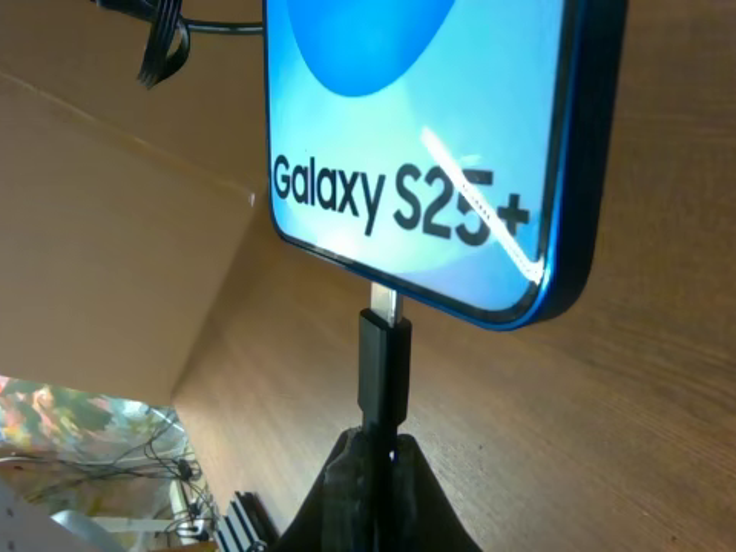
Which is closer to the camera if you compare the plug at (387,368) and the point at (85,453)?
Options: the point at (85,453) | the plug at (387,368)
the plug at (387,368)
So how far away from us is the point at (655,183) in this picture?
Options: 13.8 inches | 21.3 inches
13.8 inches
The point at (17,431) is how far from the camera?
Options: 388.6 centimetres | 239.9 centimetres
239.9 centimetres
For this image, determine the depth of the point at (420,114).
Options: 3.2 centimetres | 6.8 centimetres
6.8 centimetres
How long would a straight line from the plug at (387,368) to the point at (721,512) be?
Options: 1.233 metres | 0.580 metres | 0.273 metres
0.273 metres
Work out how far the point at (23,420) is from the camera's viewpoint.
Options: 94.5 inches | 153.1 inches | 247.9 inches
94.5 inches
